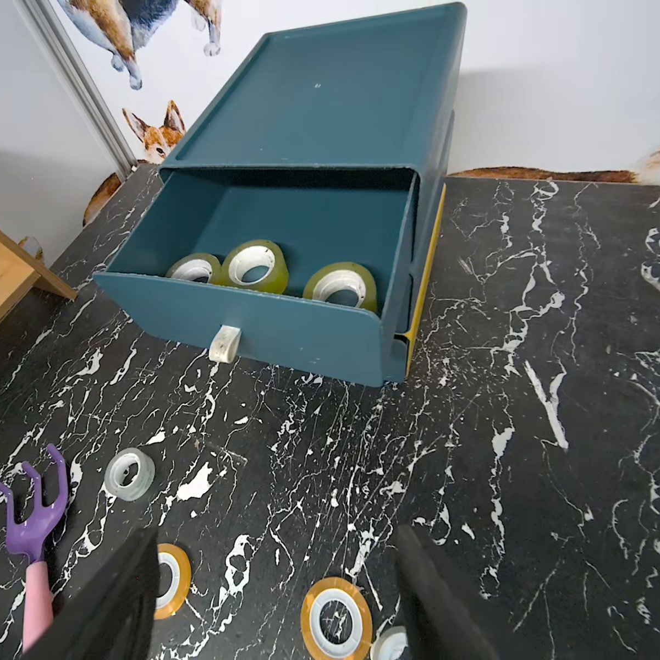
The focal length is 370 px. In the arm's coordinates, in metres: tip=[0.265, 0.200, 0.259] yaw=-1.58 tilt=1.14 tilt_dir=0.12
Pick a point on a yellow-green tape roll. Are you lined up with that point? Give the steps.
Yellow-green tape roll: at (344, 276)
Where the gripper would land if lowered vertically: (361, 610)
Error right in the image ≈ 0.023 m (measured in the arm's xy plane; from this camera angle, the point appears left of the landing spot)
Error up in the image ≈ 0.160 m
Image right, in the arm's axes = (cos(yaw), sin(yaw)) = (cos(-1.58), sin(-1.58)) = (-0.009, -1.000)
Image up, in the arm's axes = (-sin(yaw), cos(yaw)) = (1.000, -0.009)
Move = error right × image right + error up × image up = 0.023 × (-0.009, -1.000) + 0.160 × (1.000, -0.009) = (0.160, -0.024) m
Target = tip + move = (0.265, 0.200) + (0.160, -0.024) = (0.425, 0.176) m
Distance to move = √(0.160² + (-0.024)²) = 0.162 m
Lined up (within 0.02 m)? 0.162 ≥ 0.02, so no
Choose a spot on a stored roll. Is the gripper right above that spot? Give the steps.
Stored roll: at (201, 267)
Where the gripper would land if lowered vertically: (361, 610)
Error right in the image ≈ -0.087 m
Error up in the image ≈ 0.199 m
Image right, in the arm's axes = (cos(yaw), sin(yaw)) = (cos(-1.58), sin(-1.58)) = (-0.009, -1.000)
Image up, in the arm's axes = (-sin(yaw), cos(yaw)) = (1.000, -0.009)
Move = error right × image right + error up × image up = -0.087 × (-0.009, -1.000) + 0.199 × (1.000, -0.009) = (0.200, 0.085) m
Target = tip + move = (0.265, 0.200) + (0.200, 0.085) = (0.465, 0.285) m
Distance to move = √(0.200² + 0.085²) = 0.217 m
Lined up (within 0.02 m)? 0.217 ≥ 0.02, so no
